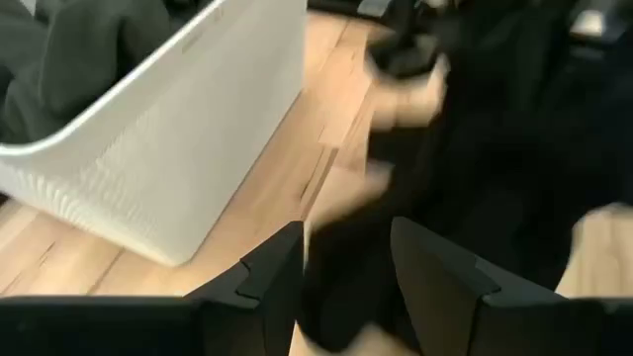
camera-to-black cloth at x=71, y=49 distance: 22.0 centimeters.
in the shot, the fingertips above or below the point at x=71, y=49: Below.
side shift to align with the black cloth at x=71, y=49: Left 18.2 centimeters.
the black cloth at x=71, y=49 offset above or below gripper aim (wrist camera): Up 6.6 centimeters.
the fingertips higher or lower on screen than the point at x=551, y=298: Higher.
